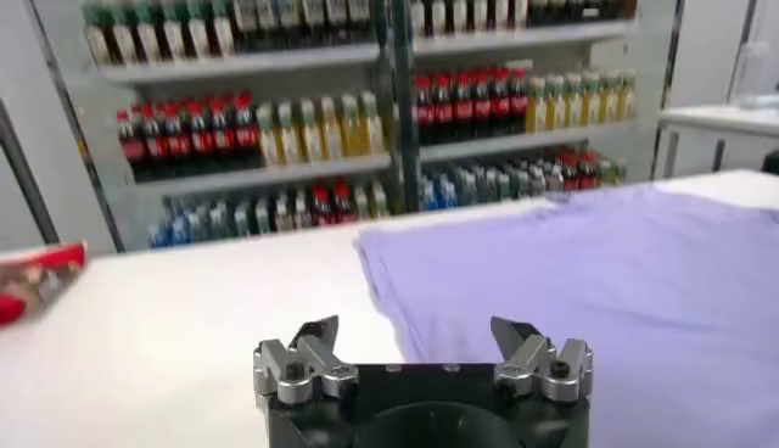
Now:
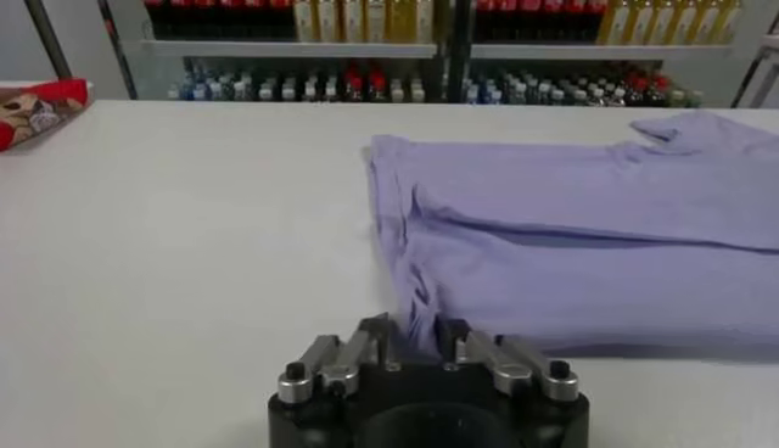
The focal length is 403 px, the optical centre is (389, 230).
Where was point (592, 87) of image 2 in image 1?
[532, 168]
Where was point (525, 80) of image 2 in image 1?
[473, 171]
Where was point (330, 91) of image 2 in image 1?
[300, 207]
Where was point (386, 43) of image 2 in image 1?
[345, 159]
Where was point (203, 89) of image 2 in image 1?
[182, 221]
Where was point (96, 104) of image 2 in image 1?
[94, 262]
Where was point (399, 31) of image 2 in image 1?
[355, 147]
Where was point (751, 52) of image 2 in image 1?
[653, 124]
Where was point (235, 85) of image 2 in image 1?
[211, 213]
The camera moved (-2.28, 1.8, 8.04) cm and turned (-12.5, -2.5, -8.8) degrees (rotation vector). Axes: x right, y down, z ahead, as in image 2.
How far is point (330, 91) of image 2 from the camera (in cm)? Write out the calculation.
Match in image 1: (300, 207)
Lens distortion: small
With the camera's turn undone = (300, 207) rotated by (12.5, 2.5, 8.8) degrees = (327, 104)
Shift in y = 104 − 91 = 13 px
Pixels from centre = 104 − 230 = -126 px
Depth = (focal length × move down − pixels from centre × move ahead) / shift = (403 × 1.8 − (-126) × 8.04) / 13 = (725.4 − (-1013.04)) / 13 = 1738.44 / 13 = 133.7 cm
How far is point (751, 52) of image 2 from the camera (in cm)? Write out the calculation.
Match in image 1: (653, 124)
Lens distortion: small
With the camera's turn undone = (653, 124) rotated by (12.5, 2.5, 8.8) degrees = (722, 67)
Shift in x = 722 − 751 = -29 px
Pixels from centre = 722 − 389 = 333 px
Depth = (focal length × move right − pixels from centre × move ahead) / shift = (403 × (-2.28) − 333 × 8.04) / (-29) = (-918.84 − 2677.32) / (-29) = -3596.16 / (-29) = 124.0 cm
